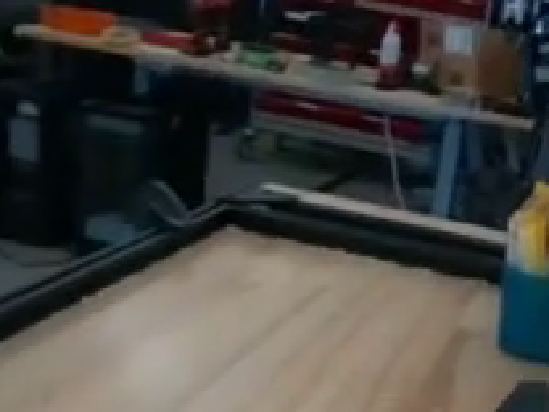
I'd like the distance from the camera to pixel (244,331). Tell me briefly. Along the camera's viewing axis, pixel (244,331) is 615 mm out.
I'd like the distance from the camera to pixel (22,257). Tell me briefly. Along the camera's viewing axis, pixel (22,257) is 3296 mm out.
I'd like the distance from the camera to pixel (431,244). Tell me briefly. Along the camera's viewing axis, pixel (431,244) is 803 mm out.
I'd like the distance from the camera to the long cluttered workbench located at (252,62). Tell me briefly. Along the camera's viewing axis, the long cluttered workbench located at (252,62) is 3352 mm out.
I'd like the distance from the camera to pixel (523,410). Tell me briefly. Along the camera's viewing axis, pixel (523,410) is 91 mm out.
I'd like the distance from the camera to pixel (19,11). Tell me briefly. Along the camera's viewing axis, pixel (19,11) is 4142 mm out.
